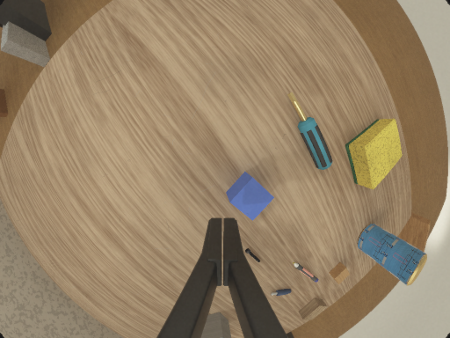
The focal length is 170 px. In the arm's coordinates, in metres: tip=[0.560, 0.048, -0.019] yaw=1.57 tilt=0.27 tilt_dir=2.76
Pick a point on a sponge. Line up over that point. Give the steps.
Sponge: at (374, 152)
Where the gripper would land: (215, 195)
Gap right in the picture ≈ 0.191 m
Gap up in the picture ≈ 0.053 m
Picture right, in the arm's axes = (cos(yaw), sin(yaw)) = (cos(1.57), sin(1.57)) = (0.001, 1.000)
Picture up, in the arm's axes = (-sin(yaw), cos(yaw)) = (-1.000, 0.001)
Move = gap right × picture right + gap up × picture up = 0.191 × (0.001, 1.000) + 0.053 × (-1.000, 0.001) = (-0.053, 0.191) m
Goal = tip + move = (0.560, 0.048) + (-0.053, 0.191) = (0.507, 0.239) m
Distance to move = √((-0.053)² + 0.191²) = 0.198 m
Lined up before the move (within 0.02 m)? 0.198 ≥ 0.02, so no
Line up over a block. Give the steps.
Block: at (249, 195)
Where the gripper would land: (215, 195)
Gap right in the picture ≈ 0.028 m
Gap up in the picture ≈ 0.009 m
Picture right, in the arm's axes = (cos(yaw), sin(yaw)) = (cos(1.57), sin(1.57)) = (0.001, 1.000)
Picture up, in the arm's axes = (-sin(yaw), cos(yaw)) = (-1.000, 0.001)
Move = gap right × picture right + gap up × picture up = 0.028 × (0.001, 1.000) + 0.009 × (-1.000, 0.001) = (-0.009, 0.028) m
Goal = tip + move = (0.560, 0.048) + (-0.009, 0.028) = (0.551, 0.076) m
Distance to move = √((-0.009)² + 0.028²) = 0.029 m
Lined up before the move (within 0.02 m)? 0.029 ≥ 0.02, so no
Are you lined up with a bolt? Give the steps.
Bolt: at (252, 255)
Where the gripper would land: (215, 195)
Gap right in the picture ≈ 0.044 m
Gap up in the picture ≈ -0.079 m
Picture right, in the arm's axes = (cos(yaw), sin(yaw)) = (cos(1.57), sin(1.57)) = (0.001, 1.000)
Picture up, in the arm's axes = (-sin(yaw), cos(yaw)) = (-1.000, 0.001)
Move = gap right × picture right + gap up × picture up = 0.044 × (0.001, 1.000) + (-0.079) × (-1.000, 0.001) = (0.079, 0.044) m
Goal = tip + move = (0.560, 0.048) + (0.079, 0.044) = (0.639, 0.092) m
Distance to move = √(0.079² + 0.044²) = 0.090 m
Lined up (within 0.02 m)? 0.090 ≥ 0.02, so no
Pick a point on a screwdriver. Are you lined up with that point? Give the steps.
Screwdriver: at (312, 137)
Where the gripper would land: (215, 195)
Gap right in the picture ≈ 0.098 m
Gap up in the picture ≈ 0.064 m
Picture right, in the arm's axes = (cos(yaw), sin(yaw)) = (cos(1.57), sin(1.57)) = (0.001, 1.000)
Picture up, in the arm's axes = (-sin(yaw), cos(yaw)) = (-1.000, 0.001)
Move = gap right × picture right + gap up × picture up = 0.098 × (0.001, 1.000) + 0.064 × (-1.000, 0.001) = (-0.064, 0.098) m
Goal = tip + move = (0.560, 0.048) + (-0.064, 0.098) = (0.496, 0.146) m
Distance to move = √((-0.064)² + 0.098²) = 0.117 m
Lined up (within 0.02 m)? 0.117 ≥ 0.02, so no
